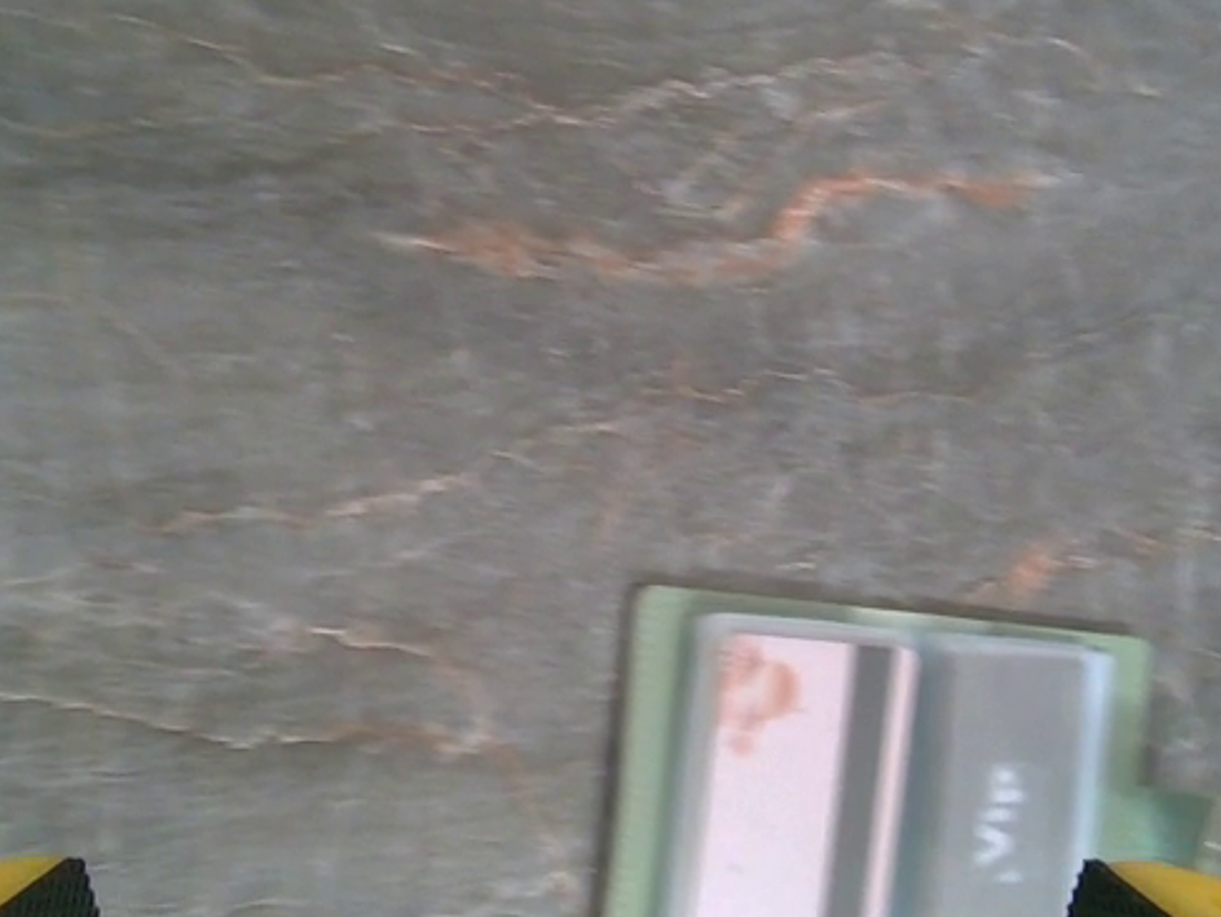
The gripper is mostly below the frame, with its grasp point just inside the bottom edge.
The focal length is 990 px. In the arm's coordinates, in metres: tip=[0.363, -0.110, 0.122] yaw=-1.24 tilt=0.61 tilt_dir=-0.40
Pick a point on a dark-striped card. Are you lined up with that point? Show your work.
Dark-striped card: pixel (795, 827)
Spot straight below the gripper: (350, 715)
Error right in the image ~ 0.097 m
Error up in the image ~ -0.032 m
Image right, in the arm's axes = (cos(yaw), sin(yaw)) = (cos(-1.24), sin(-1.24)) = (0.325, -0.946)
Image up, in the arm's axes = (-sin(yaw), cos(yaw)) = (0.946, 0.325)
Move = error right * image right + error up * image up = 0.097 * (0.325, -0.946) + (-0.032) * (0.946, 0.325) = (0.001, -0.102) m
Goal = tip + move = (0.363, -0.110) + (0.001, -0.102) = (0.364, -0.212) m
Distance to move = sqrt(0.001**2 + (-0.102)**2) = 0.102 m
Lined up (within 0.02 m)? 0.102 >= 0.02, so no
